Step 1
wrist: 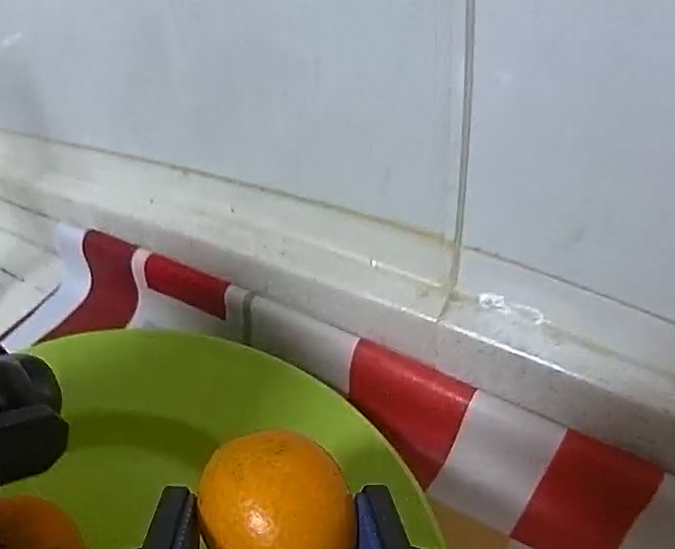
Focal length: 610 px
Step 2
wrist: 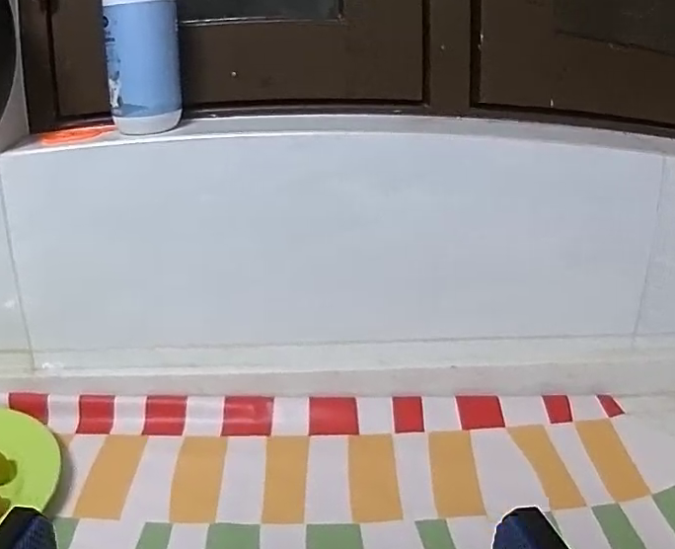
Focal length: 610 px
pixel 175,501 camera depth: 16.4 inches
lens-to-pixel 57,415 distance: 19.7 inches
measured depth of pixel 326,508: 16.5 inches
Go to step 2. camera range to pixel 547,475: 17.8 inches
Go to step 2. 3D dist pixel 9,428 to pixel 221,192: 10.9 inches
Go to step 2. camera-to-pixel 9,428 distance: 18.2 inches
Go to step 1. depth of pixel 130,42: 7.8 inches
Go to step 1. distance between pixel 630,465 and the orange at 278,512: 4.5 inches
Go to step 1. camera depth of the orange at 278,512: 4.1 inches
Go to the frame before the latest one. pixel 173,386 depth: 7.9 inches
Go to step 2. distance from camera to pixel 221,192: 18.8 inches
